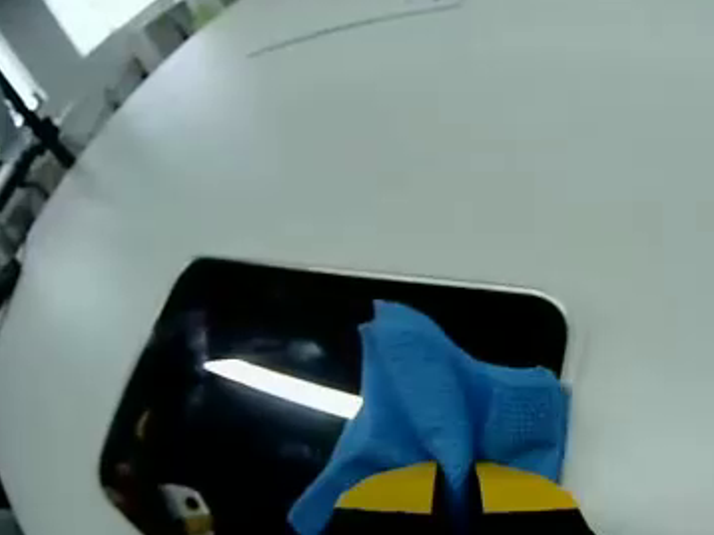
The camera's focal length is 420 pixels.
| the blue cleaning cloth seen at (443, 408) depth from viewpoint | 113 millimeters. |
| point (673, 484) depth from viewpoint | 91 millimeters. |
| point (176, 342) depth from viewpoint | 221 millimeters. |
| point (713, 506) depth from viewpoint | 79 millimeters. |
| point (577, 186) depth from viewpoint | 170 millimeters. |
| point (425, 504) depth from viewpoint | 81 millimeters. |
